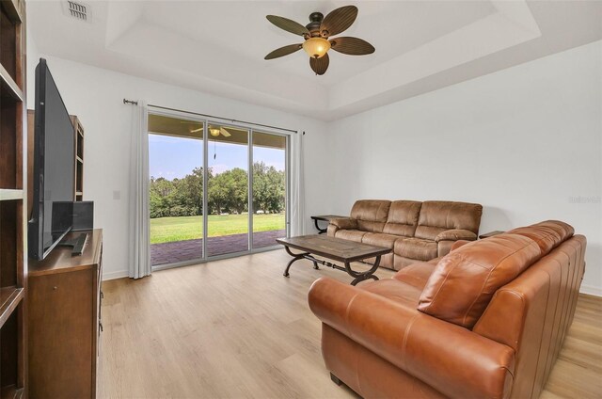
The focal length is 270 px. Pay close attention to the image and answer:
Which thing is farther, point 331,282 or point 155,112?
point 155,112

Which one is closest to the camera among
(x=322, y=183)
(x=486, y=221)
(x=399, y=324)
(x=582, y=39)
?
(x=399, y=324)

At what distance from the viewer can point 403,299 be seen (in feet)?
5.09

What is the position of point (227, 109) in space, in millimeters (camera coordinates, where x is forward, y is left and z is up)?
(4375, 1200, 1460)

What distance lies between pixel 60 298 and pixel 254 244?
3.77 m

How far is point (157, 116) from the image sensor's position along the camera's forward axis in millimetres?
3873

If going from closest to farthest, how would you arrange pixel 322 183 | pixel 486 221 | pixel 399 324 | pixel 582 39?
pixel 399 324 → pixel 582 39 → pixel 486 221 → pixel 322 183

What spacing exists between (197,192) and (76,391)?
3137mm

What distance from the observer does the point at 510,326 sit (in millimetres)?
865

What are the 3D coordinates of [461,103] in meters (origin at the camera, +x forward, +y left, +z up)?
(3.85, -2.29, 1.38)

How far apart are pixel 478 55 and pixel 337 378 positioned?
3.63 metres

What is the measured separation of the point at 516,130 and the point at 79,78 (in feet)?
17.6

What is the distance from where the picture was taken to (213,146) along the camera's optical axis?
4.31 m

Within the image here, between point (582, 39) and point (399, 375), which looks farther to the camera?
point (582, 39)

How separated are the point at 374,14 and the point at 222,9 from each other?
1.63 m

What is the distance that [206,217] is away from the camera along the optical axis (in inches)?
164

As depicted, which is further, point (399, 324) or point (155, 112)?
point (155, 112)

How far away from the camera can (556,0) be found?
88.2 inches

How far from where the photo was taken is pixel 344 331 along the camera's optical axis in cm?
129

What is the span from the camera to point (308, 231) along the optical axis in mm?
5508

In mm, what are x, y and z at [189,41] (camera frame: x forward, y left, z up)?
(3449, 1428, 2019)

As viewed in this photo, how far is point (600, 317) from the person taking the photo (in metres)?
2.38

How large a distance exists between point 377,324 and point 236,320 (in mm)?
1549
